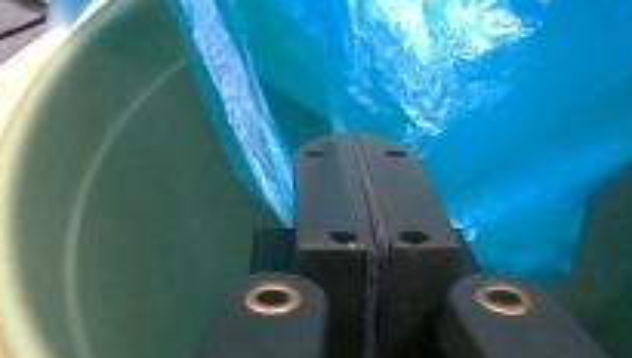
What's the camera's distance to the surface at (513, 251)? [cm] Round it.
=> About 16 centimetres.
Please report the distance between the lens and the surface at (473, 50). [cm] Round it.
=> About 16 centimetres.
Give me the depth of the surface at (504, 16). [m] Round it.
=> About 0.16 metres.
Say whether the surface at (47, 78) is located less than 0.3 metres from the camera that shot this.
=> Yes.
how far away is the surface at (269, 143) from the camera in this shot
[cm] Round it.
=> About 16 centimetres.
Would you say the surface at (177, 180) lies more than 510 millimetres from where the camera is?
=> No.
